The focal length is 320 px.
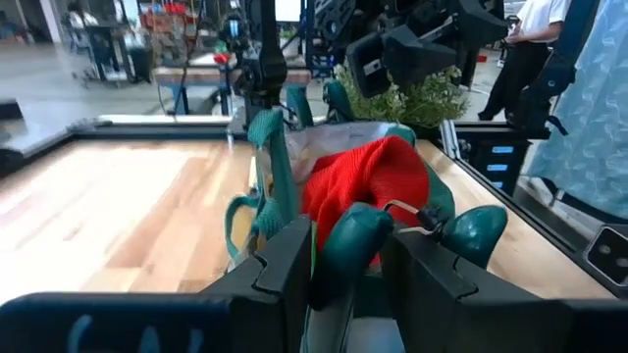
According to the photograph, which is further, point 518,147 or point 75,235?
point 518,147

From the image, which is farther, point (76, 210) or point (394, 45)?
point (76, 210)

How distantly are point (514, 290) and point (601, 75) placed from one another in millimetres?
2489

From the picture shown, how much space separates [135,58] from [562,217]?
5.469m

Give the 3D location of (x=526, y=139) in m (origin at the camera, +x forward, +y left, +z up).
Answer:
(0.710, -0.474, 0.089)

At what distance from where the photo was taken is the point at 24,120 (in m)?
3.380

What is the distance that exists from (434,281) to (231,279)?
42mm

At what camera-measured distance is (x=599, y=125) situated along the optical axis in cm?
188.0

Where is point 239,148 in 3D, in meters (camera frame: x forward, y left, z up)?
(0.630, 0.151, 0.061)

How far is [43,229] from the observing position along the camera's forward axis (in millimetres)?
367

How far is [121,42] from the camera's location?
461.3 cm

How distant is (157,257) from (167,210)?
0.325 feet

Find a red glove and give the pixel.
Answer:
(368, 181)

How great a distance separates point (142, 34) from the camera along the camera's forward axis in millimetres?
4590

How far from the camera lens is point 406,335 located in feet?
0.272

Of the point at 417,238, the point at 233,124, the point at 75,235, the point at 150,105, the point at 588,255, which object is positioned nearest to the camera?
the point at 417,238

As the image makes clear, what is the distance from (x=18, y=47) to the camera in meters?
4.620

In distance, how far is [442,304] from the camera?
6.4 centimetres

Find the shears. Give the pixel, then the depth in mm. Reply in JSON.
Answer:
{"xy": [353, 246], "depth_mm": 92}
